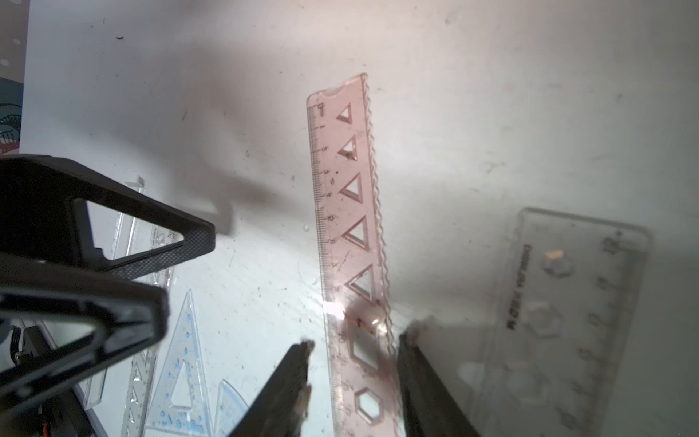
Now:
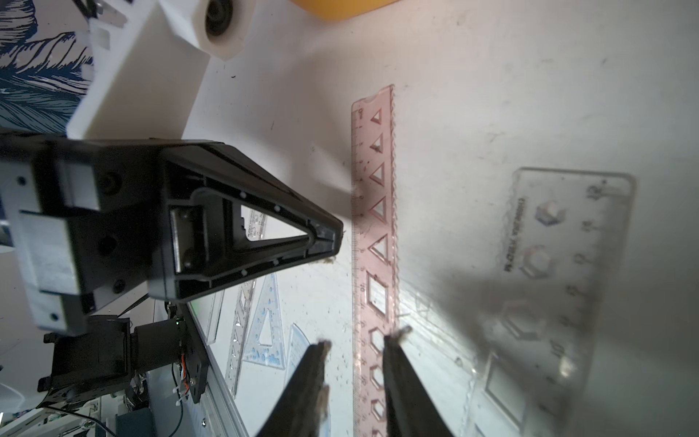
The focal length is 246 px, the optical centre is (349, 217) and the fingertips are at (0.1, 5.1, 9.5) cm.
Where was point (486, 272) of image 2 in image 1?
[483, 328]
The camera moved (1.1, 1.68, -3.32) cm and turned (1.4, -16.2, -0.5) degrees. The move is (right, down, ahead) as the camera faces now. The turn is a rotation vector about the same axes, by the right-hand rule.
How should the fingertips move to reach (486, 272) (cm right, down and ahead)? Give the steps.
In image 1: (483, 328)
Lens distortion: small
Without the rotation = (483, 328) rotated by (-1.4, 16.2, 0.5) degrees = (595, 365)
Disparity in x = 595 - 486 = 109 px
Pixels from centre = 595 - 349 = 246 px
Depth = (focal length × move right - pixels from centre × move ahead) / disparity = (246 × 1.1 - 246 × (-3.32)) / 109 = (270.6 - (-816.72)) / 109 = 1087.32 / 109 = 10.0 cm
Right of the camera = (x - centre x) × depth / focal length = (486 - 349) × 10.0 / 246 = 5.6 cm
Down from the camera = (y - centre y) × depth / focal length = (272 - 217) × 10.0 / 246 = 2.2 cm
From the fingertips = (right, down, depth) - fingertips = (5.6, 2.2, 10.0) - (0.1, 5.1, 9.5) = (5.5, -2.9, 0.5) cm
Would the fingertips close on that exact spot? no
